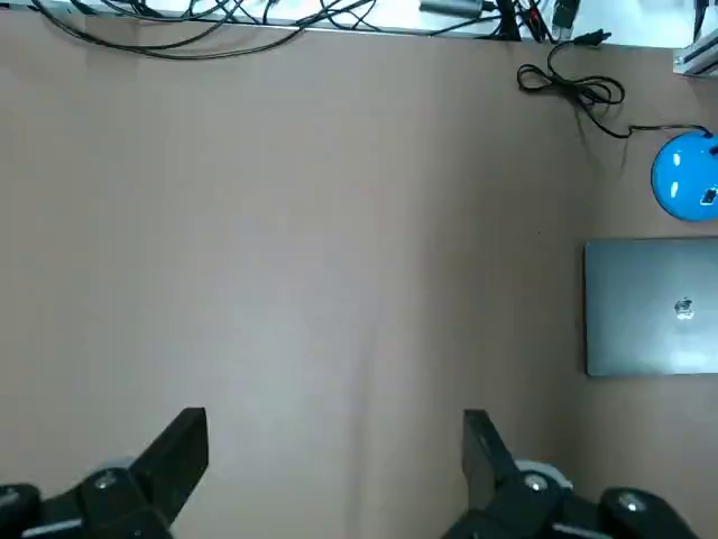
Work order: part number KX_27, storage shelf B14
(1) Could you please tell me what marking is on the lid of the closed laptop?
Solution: An Apple logo
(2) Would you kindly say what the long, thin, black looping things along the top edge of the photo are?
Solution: Cables
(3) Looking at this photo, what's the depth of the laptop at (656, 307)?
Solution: 67.6 centimetres
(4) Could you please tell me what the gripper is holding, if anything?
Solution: Nothing
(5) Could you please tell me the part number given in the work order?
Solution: KX_27
